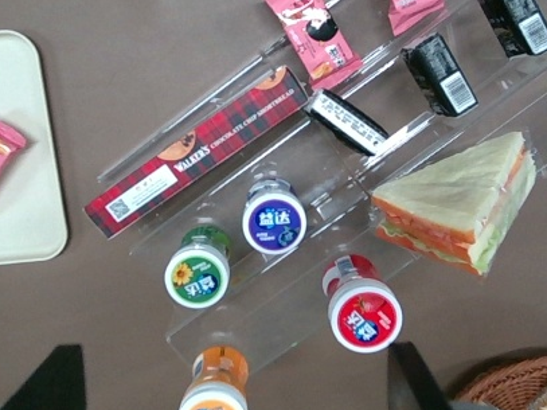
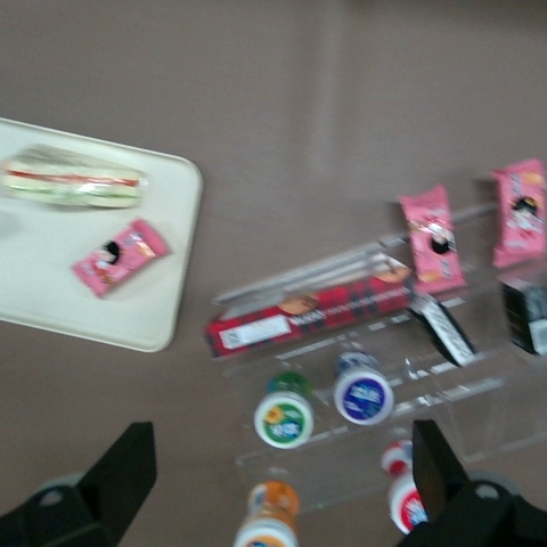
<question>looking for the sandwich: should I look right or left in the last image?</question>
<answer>left</answer>
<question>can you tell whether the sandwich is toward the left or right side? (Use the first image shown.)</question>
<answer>right</answer>
